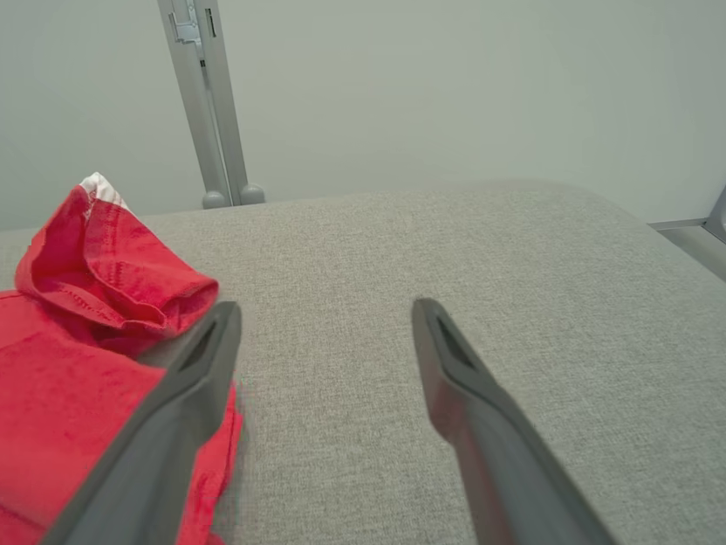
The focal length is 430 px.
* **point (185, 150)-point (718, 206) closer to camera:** point (185, 150)
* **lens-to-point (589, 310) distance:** 28 cm
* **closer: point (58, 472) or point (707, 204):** point (58, 472)
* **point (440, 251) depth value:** 32 cm
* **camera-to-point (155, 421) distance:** 7 cm
